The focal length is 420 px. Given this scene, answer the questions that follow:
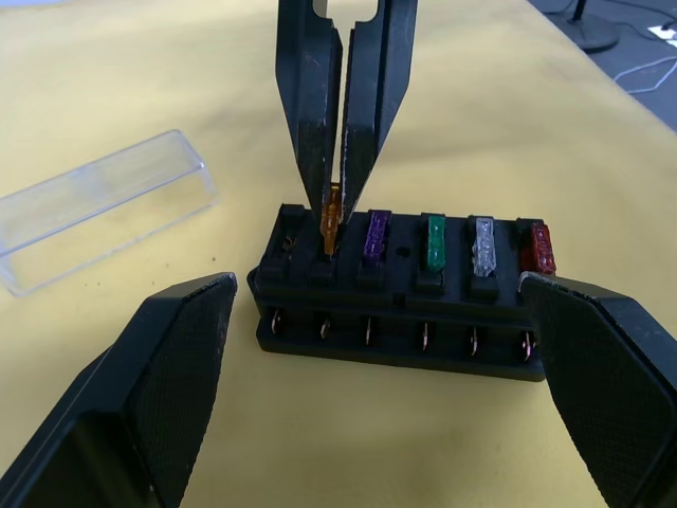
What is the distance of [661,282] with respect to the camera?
0.159 metres

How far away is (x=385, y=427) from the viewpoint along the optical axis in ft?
0.427

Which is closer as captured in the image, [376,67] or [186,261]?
[376,67]

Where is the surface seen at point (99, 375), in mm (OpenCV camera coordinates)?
(-35, 17, 61)

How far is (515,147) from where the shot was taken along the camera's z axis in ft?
0.712

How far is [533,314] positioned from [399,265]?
0.153 ft

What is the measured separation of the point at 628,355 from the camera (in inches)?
2.52

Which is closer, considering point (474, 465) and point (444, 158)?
point (474, 465)

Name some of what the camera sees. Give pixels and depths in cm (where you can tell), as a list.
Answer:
- orange fuse (331,220): 12.7 cm
- clear cover (99,217)

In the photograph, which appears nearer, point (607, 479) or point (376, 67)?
point (607, 479)

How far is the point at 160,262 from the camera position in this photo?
0.575 feet

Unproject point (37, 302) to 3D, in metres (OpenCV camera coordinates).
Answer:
(-0.122, 0.018, 0.166)

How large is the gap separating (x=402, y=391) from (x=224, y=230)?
102 millimetres

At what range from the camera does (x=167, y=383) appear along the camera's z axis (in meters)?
0.067

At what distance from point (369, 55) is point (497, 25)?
0.266 m

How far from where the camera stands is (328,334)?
14.4 centimetres

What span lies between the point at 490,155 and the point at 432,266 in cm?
11.2

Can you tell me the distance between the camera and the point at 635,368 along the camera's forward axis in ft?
0.206
